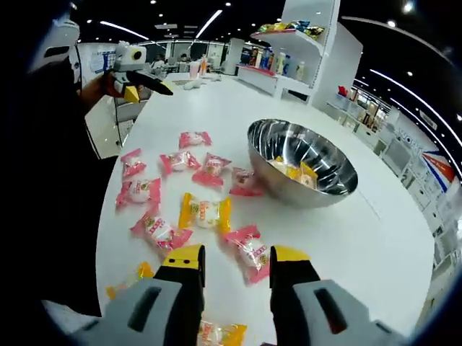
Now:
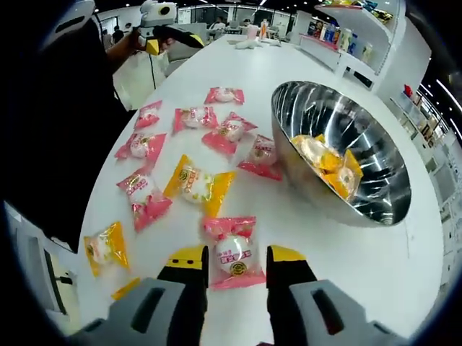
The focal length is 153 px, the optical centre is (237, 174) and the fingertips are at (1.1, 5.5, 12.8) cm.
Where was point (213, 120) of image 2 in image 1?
[195, 162]
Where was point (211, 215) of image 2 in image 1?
[225, 233]
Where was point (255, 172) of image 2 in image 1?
[243, 195]
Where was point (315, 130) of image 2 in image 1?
[275, 155]
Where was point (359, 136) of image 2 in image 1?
[308, 150]
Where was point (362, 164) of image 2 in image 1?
[314, 169]
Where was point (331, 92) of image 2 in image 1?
[284, 124]
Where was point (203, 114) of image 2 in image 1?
[187, 158]
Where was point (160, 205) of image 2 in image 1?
[183, 236]
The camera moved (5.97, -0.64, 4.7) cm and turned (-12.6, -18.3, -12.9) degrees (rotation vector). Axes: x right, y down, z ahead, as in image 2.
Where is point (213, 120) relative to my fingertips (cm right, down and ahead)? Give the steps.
Same point in image 1: (195, 162)
Lens distortion: small
Without the rotation = (195, 162) rotated by (12.6, 18.3, 12.9) degrees = (252, 124)
Disparity in x = 252 - 213 = 39 px
Pixels from centre = 252 - 237 = 15 px
Depth = (focal length * move right - pixels from centre * move ahead) / disparity = (153 * 5.97 - 15 * 4.7) / 39 = (913.41 - 70.5) / 39 = 842.91 / 39 = 21.6 cm
Right of the camera: about -3.6 cm
Down from the camera: about -8.0 cm
Offset = (right, down, depth) - fingertips = (-3.6, -8.0, 21.6) - (1.1, 5.5, 12.8) = (-4.7, -13.5, 8.8) cm
Is that point where the fingertips would close? no
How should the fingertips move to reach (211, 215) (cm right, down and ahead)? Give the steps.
Same point in image 1: (225, 233)
Lens distortion: small
Without the rotation = (225, 233) rotated by (12.6, 18.3, 12.9) degrees = (265, 199)
Disparity in x = 265 - 211 = 54 px
Pixels from centre = 265 - 237 = 28 px
Depth = (focal length * move right - pixels from centre * move ahead) / disparity = (153 * 5.97 - 28 * 4.7) / 54 = (913.41 - 131.6) / 54 = 781.81 / 54 = 14.5 cm
Right of the camera: about -2.5 cm
Down from the camera: about 4.1 cm
Offset = (right, down, depth) - fingertips = (-2.5, 4.1, 14.5) - (1.1, 5.5, 12.8) = (-3.6, -1.4, 1.7) cm
Is that point where the fingertips would close? no
